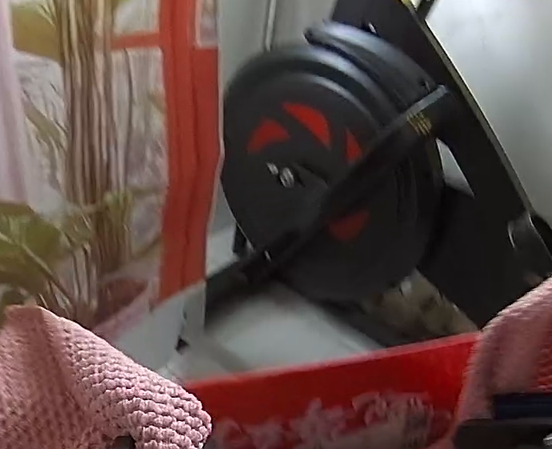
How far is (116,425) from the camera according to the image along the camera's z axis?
0.449ft

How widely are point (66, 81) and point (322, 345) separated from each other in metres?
0.733

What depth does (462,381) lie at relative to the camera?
0.240 meters

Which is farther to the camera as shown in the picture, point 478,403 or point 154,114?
point 154,114

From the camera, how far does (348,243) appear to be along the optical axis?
105.0 cm

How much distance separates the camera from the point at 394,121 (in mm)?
892

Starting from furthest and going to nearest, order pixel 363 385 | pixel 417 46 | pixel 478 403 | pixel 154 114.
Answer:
pixel 417 46, pixel 154 114, pixel 363 385, pixel 478 403

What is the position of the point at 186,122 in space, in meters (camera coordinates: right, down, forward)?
(-0.111, -0.131, 0.753)

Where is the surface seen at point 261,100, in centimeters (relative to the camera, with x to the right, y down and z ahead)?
(-2.2, -22.3, 106.2)

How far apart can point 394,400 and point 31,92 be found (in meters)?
0.489

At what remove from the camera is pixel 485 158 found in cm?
85.0

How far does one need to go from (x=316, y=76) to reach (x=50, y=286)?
550mm

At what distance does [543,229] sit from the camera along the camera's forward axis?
68.9cm

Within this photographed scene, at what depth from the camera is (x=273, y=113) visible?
1.055 metres

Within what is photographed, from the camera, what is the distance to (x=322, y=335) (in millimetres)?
1152

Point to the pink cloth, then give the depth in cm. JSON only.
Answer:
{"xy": [85, 394], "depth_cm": 14.2}

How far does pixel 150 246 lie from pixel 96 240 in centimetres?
9.8

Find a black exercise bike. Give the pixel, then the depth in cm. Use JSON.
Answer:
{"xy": [341, 170], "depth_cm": 100.1}
